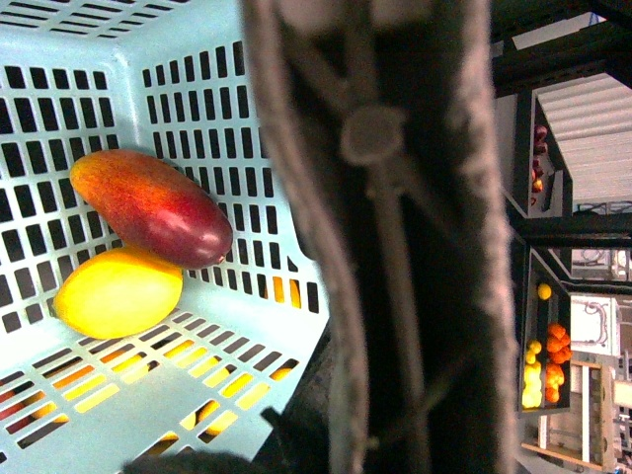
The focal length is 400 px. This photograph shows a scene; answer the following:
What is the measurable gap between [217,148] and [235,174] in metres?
0.022

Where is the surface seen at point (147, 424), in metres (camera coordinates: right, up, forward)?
(-0.096, -0.104, 0.224)

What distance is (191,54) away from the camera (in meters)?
0.267

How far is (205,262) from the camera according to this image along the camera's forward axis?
11.22 inches

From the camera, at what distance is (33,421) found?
22.6cm

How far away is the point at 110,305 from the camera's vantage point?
10.83 inches

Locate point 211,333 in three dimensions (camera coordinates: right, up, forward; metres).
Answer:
(-0.079, -0.070, 0.300)

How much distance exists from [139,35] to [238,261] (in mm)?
174

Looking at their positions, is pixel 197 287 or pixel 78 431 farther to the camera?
pixel 197 287

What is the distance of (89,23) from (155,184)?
10.3 cm

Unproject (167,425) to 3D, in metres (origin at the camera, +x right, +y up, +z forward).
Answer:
(-0.085, -0.105, 0.224)

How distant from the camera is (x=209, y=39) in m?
0.256

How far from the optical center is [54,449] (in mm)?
209

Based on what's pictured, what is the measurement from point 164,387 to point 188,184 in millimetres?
138

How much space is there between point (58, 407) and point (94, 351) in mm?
52

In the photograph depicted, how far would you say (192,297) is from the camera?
1.099 ft

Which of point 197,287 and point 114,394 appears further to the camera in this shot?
point 197,287

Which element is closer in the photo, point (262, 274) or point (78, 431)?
point (78, 431)

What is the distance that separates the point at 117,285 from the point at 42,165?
97 millimetres

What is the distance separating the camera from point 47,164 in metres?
0.271

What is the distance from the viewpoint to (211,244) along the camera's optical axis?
0.910 feet
